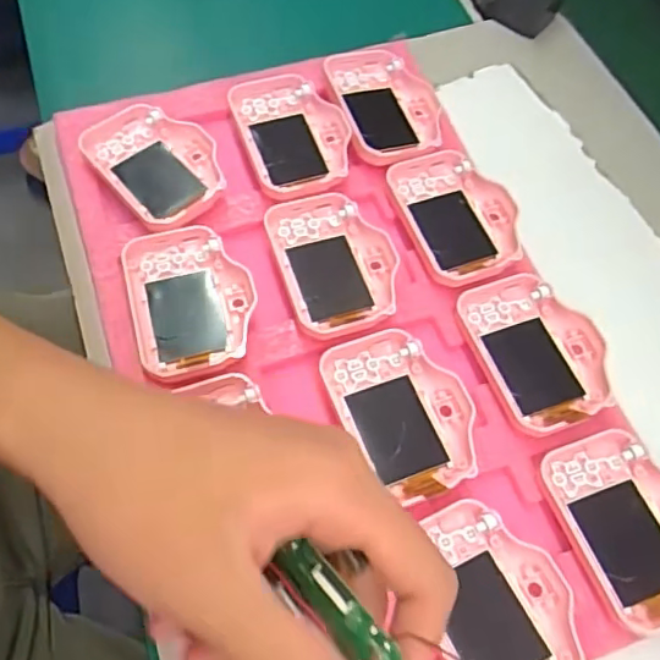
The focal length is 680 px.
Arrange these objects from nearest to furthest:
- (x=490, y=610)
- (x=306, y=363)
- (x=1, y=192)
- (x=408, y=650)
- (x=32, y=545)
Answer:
1. (x=408, y=650)
2. (x=490, y=610)
3. (x=306, y=363)
4. (x=32, y=545)
5. (x=1, y=192)

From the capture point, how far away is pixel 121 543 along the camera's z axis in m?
0.197

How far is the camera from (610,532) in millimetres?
309

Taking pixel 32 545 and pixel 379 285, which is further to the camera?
pixel 32 545

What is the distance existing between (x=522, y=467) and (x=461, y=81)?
274 millimetres

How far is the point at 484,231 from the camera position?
38.5 cm

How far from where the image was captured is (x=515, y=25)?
49.4 centimetres

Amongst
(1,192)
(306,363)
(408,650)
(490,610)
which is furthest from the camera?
(1,192)

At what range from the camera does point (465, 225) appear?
0.387m

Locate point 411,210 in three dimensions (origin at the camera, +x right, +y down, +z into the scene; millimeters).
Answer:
(47, -69, 392)

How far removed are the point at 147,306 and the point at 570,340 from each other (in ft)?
0.724

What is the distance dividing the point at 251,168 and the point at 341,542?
24.9 centimetres

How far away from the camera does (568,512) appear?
313 mm

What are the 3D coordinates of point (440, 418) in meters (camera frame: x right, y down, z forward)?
(0.054, 0.043, 0.332)

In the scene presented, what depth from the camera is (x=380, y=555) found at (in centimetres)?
20.8

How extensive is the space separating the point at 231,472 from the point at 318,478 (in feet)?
0.087

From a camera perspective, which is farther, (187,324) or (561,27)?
(561,27)

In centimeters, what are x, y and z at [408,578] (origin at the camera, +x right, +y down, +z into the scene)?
(2.4, 7.6, 20.8)

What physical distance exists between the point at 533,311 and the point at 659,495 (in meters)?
0.108

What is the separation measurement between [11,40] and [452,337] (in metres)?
1.315

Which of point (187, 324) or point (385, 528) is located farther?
point (187, 324)

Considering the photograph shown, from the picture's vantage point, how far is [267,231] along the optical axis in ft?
1.221

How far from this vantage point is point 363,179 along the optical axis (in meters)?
0.401
